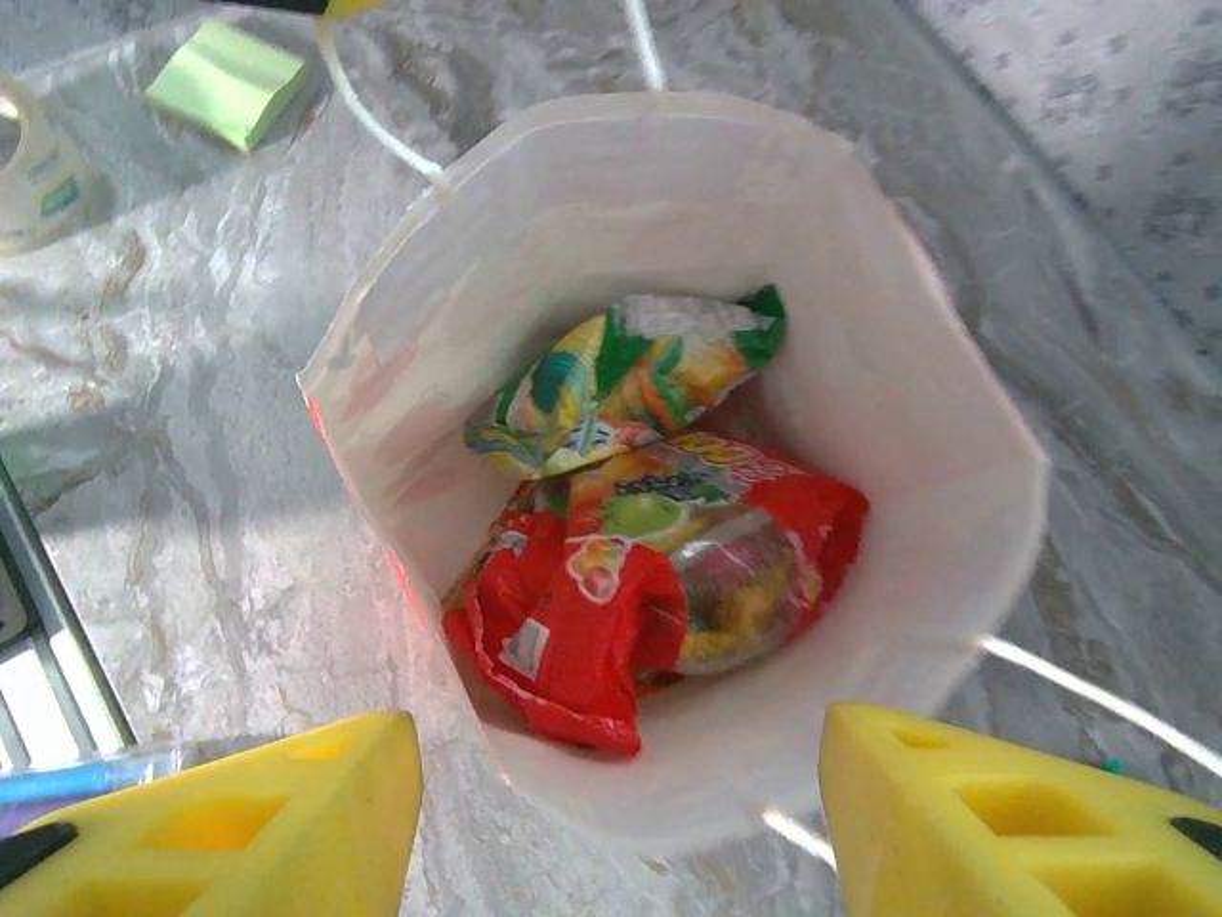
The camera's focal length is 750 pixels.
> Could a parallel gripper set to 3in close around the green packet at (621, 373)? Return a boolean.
True
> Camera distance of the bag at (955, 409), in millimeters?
230mm.
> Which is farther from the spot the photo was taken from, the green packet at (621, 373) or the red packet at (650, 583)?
My answer is the green packet.
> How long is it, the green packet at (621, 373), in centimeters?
Roughly 15.3cm at its longest.
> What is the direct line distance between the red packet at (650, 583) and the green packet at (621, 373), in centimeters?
roughly 10.5cm
